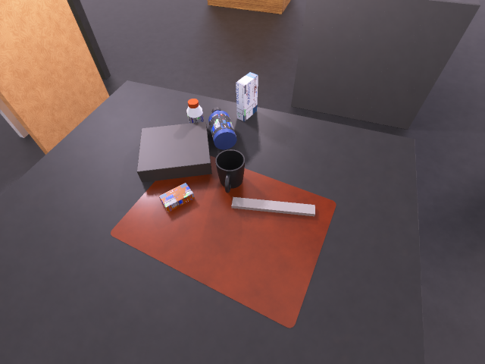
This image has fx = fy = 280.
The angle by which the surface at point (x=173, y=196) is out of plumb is 90°.
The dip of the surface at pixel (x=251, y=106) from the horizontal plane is 90°.
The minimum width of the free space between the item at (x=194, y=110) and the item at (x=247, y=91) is 11 cm.
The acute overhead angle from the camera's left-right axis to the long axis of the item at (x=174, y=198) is 35°.
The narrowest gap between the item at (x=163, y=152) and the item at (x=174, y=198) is 4 cm.
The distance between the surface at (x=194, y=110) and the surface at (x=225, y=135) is 12 cm.
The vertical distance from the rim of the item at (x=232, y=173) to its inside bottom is 7 cm.
